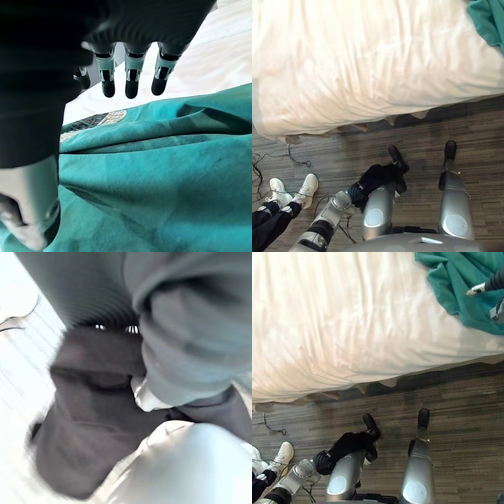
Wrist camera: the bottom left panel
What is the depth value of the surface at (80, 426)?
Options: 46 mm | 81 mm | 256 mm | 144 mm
144 mm
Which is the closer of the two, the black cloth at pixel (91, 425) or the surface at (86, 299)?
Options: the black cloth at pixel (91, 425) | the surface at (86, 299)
the surface at (86, 299)
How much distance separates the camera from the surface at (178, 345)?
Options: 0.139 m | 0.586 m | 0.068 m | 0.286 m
0.068 m
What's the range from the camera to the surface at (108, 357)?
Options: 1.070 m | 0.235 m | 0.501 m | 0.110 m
0.110 m
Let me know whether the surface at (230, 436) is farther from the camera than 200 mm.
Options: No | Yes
No
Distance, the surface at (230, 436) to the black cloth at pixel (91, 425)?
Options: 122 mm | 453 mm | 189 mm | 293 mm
122 mm
